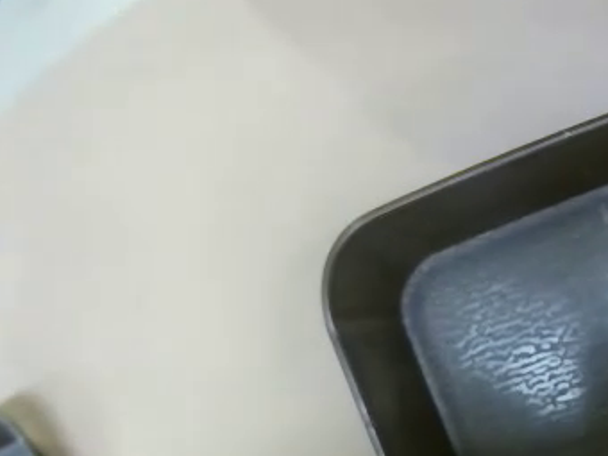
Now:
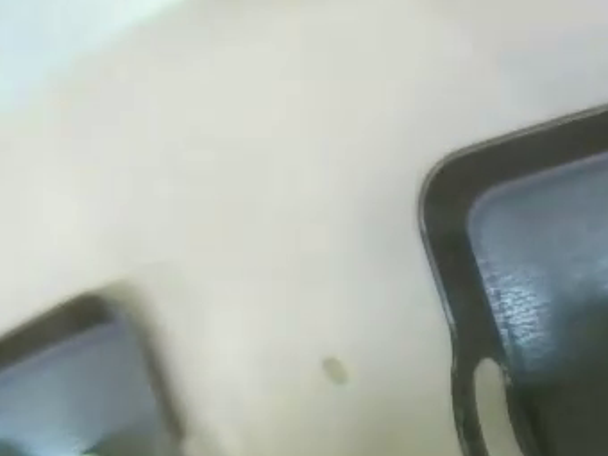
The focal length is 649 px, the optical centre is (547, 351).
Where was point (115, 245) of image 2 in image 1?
[7, 353]
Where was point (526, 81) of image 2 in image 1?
[476, 93]
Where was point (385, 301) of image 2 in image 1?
[310, 414]
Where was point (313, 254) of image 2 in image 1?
[216, 357]
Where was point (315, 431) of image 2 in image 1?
out of view
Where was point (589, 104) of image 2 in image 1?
[567, 117]
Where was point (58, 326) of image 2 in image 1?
out of view
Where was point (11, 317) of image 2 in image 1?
out of view
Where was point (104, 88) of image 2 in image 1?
out of view
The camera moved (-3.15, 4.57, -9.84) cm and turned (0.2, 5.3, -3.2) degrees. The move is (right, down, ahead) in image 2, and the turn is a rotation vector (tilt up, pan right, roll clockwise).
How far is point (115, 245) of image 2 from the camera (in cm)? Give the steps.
Match in image 1: (7, 353)
Lens distortion: too large to triangulate
Depth by eye ≈ 30.2 cm
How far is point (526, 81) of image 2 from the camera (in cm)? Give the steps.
Match in image 1: (476, 93)
Lens distortion: too large to triangulate
Depth by eye ≈ 32.5 cm
